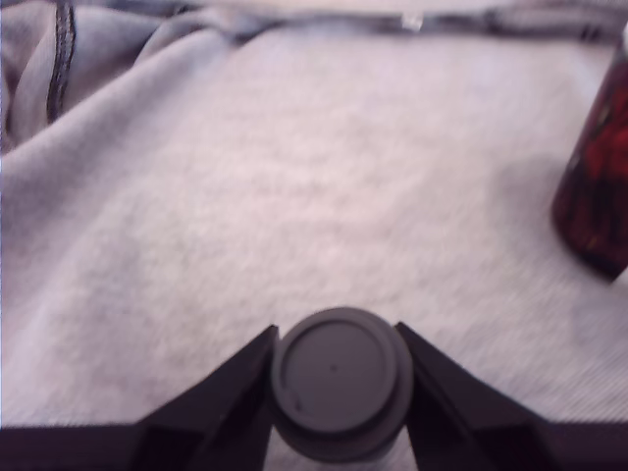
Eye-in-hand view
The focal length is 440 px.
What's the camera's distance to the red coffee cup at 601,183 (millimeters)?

About 160 millimeters

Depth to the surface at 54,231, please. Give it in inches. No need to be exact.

About 7 inches

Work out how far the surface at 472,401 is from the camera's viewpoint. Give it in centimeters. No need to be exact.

About 8 centimeters

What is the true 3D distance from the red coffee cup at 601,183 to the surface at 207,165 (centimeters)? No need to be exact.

About 16 centimeters

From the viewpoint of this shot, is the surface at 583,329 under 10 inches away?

Yep

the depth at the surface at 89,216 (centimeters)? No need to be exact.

About 19 centimeters

